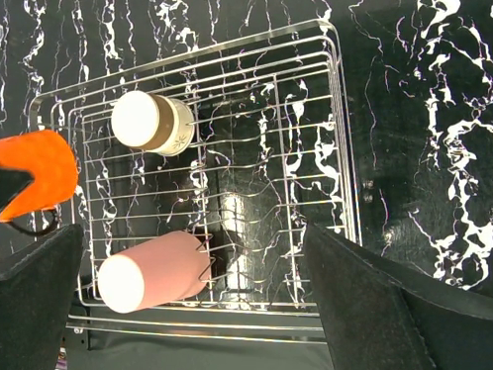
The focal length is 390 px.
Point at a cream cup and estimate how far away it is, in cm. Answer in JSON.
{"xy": [151, 123], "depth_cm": 44.0}
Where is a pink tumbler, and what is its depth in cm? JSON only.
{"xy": [165, 269], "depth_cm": 43.0}
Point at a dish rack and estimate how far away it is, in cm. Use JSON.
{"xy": [266, 165], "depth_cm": 49.8}
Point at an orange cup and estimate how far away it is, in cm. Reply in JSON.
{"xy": [42, 152], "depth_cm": 41.6}
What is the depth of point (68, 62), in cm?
64.3
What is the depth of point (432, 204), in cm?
42.0
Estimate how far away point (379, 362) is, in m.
0.09
